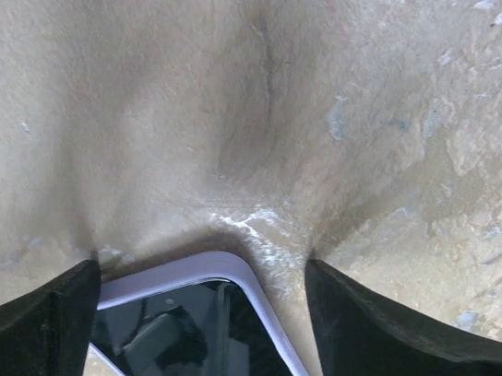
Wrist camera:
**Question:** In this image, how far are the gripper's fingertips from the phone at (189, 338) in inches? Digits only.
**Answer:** 1.2

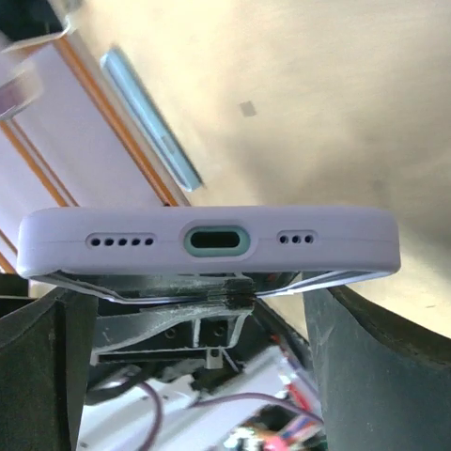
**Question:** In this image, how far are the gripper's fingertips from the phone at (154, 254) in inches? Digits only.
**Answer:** 2.5

